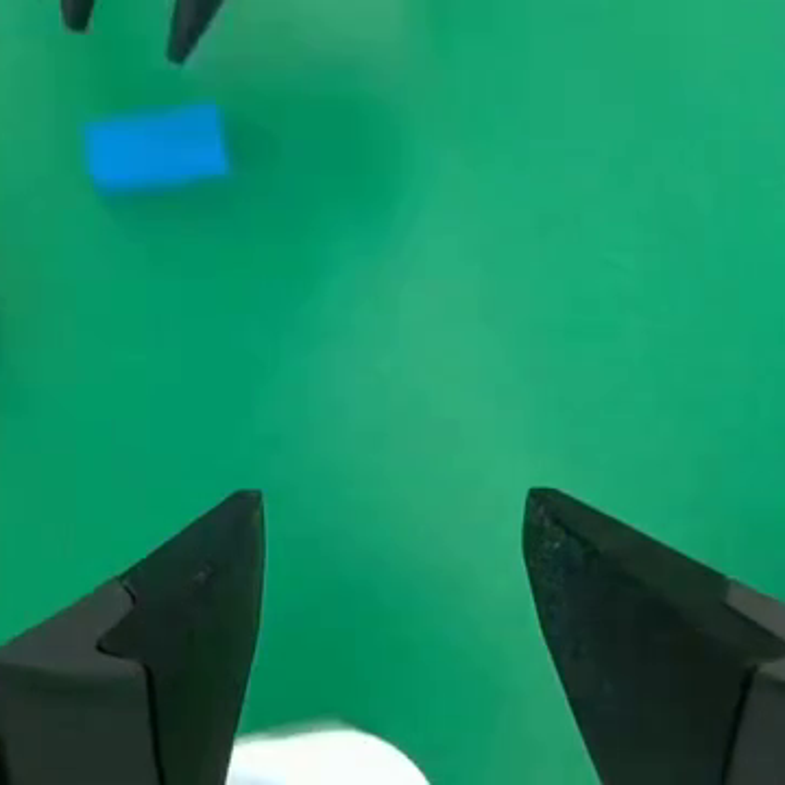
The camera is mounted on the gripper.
<question>what sideways move puts the gripper in line with the blue block, in metres? Answer in a sentence.</question>
<answer>It's 0.083 meters left.</answer>
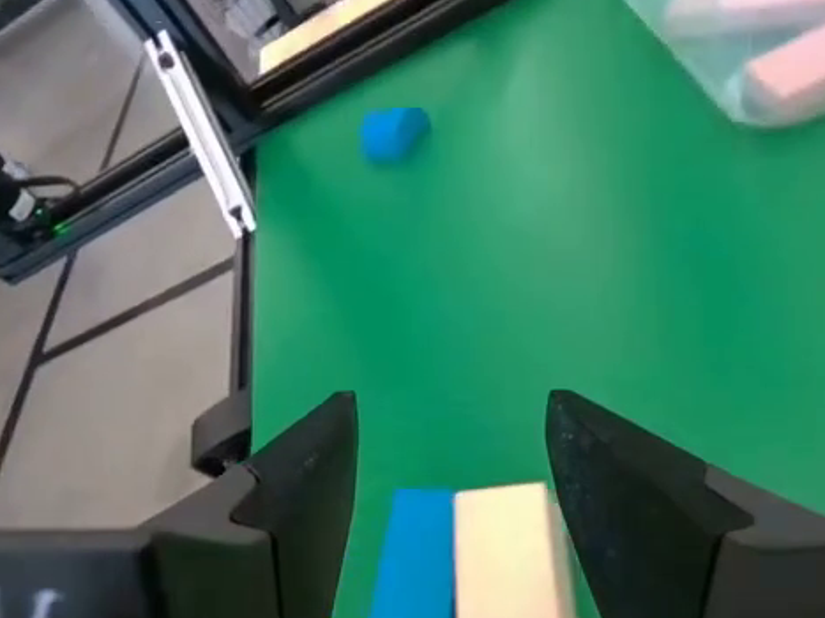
<question>what sideways move puts the gripper in line with the tan block, in metres? Answer in a sentence.</question>
<answer>It's 0.022 meters right.</answer>
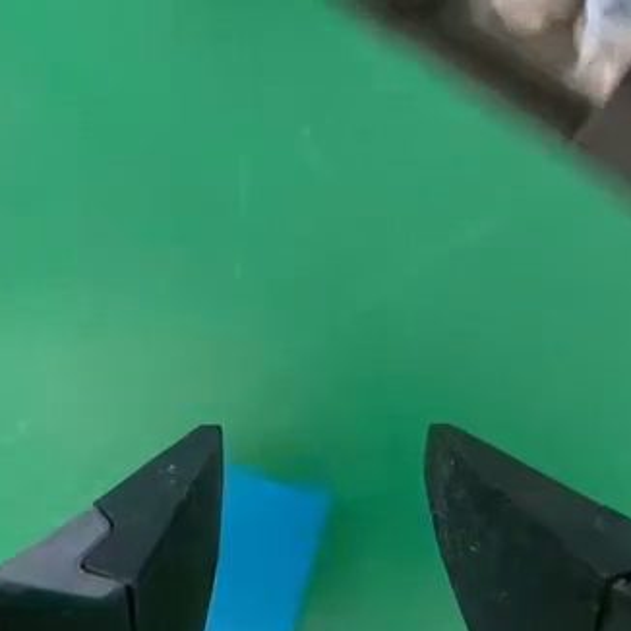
<question>what sideways move puts the gripper in line with the blue block at (264, 579), in metres? Answer in a sentence.</question>
<answer>It's 0.011 meters left.</answer>
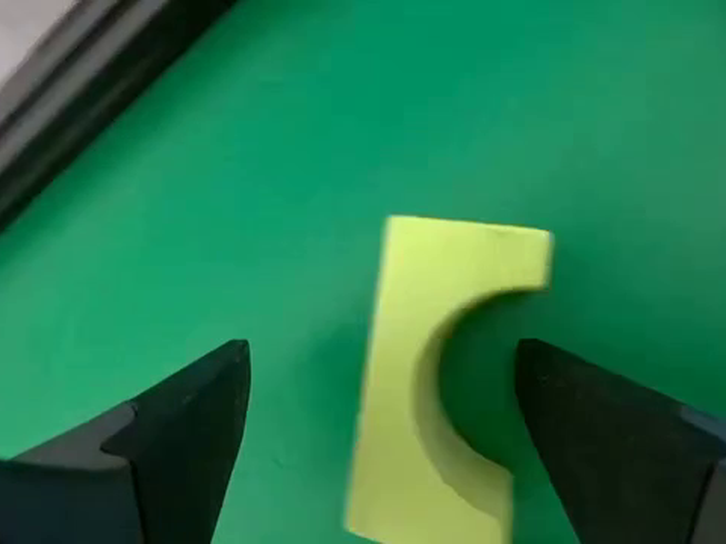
<question>what sideways move puts the gripper in line with the yellow block at (398, 378), in metres? Answer in a sentence.</question>
<answer>It's 0.001 meters right.</answer>
